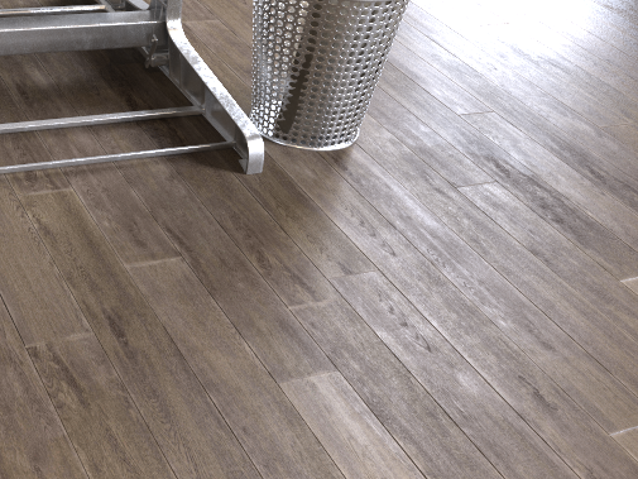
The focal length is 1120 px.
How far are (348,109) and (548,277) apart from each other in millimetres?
532

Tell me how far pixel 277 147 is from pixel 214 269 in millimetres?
493

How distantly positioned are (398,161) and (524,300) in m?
0.49

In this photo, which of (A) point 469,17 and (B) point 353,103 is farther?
(A) point 469,17

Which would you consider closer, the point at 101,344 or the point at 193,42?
the point at 101,344

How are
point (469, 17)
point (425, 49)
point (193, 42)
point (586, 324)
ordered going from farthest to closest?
1. point (469, 17)
2. point (425, 49)
3. point (193, 42)
4. point (586, 324)

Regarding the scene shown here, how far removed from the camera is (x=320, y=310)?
189 centimetres

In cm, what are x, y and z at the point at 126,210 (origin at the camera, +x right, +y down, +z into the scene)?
(-35, -5, 204)

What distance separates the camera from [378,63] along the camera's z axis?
2310mm

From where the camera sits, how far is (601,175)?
2512mm

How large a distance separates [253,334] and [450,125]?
38.4 inches

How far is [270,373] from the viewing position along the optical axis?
1.73 m

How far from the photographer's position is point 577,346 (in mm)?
1948

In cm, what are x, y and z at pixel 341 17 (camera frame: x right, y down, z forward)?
(5, -43, 215)

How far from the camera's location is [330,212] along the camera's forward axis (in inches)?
85.2

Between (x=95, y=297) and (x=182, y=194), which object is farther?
(x=182, y=194)

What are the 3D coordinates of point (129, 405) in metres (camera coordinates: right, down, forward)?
(-0.27, 0.23, 1.61)

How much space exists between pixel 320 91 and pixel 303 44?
0.11 meters

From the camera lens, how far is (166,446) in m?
1.56

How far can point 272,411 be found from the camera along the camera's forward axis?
65.3 inches

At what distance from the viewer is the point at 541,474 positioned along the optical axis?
1668 millimetres

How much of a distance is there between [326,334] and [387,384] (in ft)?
0.45

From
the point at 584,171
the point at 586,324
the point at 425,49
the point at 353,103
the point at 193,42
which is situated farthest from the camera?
the point at 425,49
